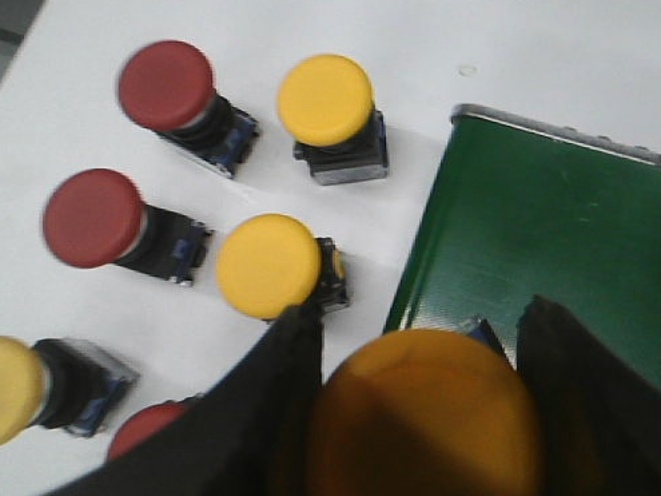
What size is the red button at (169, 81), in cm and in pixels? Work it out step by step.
Physical size ≈ 3.7 cm
Endpoints: (132, 119), (199, 52)
Size in the image = √((199 - 132)² + (119 - 52)²) = 95 px
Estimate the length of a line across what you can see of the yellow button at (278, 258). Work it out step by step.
Physical size ≈ 3.7 cm
Endpoints: (222, 291), (314, 238)
Size in the image = √((314 - 222)² + (291 - 238)²) = 106 px
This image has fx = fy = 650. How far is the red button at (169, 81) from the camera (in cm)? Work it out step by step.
Distance from the camera = focal length · physical size / size in the image = 650 · 3.7 / 95 = 25.3 cm
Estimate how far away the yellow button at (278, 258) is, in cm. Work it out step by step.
Distance from the camera = focal length · physical size / size in the image = 650 · 3.7 / 106 = 22.7 cm
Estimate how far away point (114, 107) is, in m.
0.340
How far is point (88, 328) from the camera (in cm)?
31.1
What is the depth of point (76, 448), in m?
0.297
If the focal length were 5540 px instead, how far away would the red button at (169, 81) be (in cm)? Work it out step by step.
Distance from the camera = focal length · physical size / size in the image = 5540 · 3.7 / 95 = 215.8 cm
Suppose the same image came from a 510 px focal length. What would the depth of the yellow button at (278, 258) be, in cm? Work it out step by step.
Distance from the camera = focal length · physical size / size in the image = 510 · 3.7 / 106 = 17.8 cm
